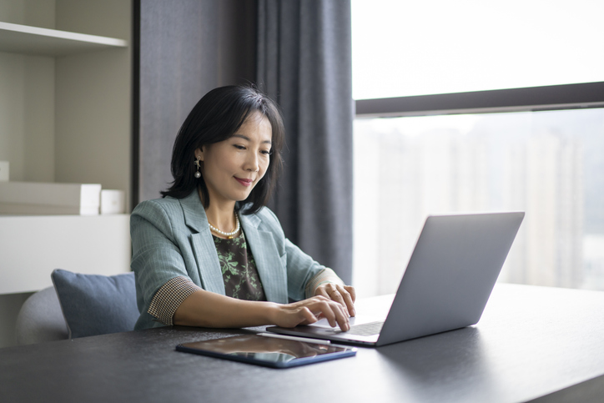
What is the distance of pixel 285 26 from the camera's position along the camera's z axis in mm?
2818

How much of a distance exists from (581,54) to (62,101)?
205 centimetres

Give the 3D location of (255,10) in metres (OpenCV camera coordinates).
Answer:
(-0.21, -0.88, 2.93)

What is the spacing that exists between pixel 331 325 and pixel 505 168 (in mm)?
1615

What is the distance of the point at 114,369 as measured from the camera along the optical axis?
2.89ft

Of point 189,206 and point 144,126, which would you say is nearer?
point 189,206

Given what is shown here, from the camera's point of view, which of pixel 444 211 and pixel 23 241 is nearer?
pixel 23 241

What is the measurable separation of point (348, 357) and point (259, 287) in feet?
2.59

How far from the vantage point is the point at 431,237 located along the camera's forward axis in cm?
101

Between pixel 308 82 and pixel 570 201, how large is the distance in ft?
3.80

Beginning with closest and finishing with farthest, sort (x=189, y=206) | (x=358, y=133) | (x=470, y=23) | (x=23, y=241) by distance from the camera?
(x=189, y=206), (x=23, y=241), (x=470, y=23), (x=358, y=133)

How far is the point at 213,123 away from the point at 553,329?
993 millimetres

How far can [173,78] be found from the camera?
2.54 meters

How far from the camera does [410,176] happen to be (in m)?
2.82

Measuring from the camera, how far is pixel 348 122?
2.70 m

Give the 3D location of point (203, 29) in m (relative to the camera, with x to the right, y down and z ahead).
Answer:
(-0.41, -0.72, 2.67)

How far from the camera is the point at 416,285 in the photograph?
41.0 inches

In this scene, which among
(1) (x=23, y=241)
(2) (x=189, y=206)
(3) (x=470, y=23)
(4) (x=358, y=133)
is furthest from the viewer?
(4) (x=358, y=133)

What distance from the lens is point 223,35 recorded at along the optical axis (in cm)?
278

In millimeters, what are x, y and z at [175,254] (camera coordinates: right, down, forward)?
(-289, 122, 1460)

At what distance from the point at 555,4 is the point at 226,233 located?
1.47 m

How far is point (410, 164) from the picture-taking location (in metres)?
2.81
